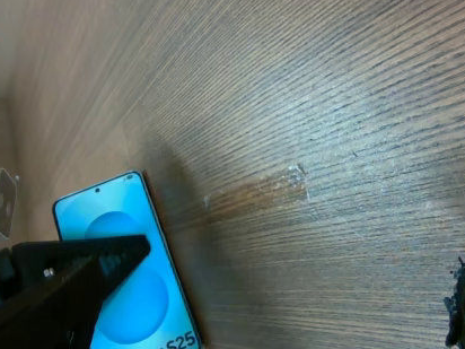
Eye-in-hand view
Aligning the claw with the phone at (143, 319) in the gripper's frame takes 92 mm left and 137 mm down.
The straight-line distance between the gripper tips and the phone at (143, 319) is 194 mm.
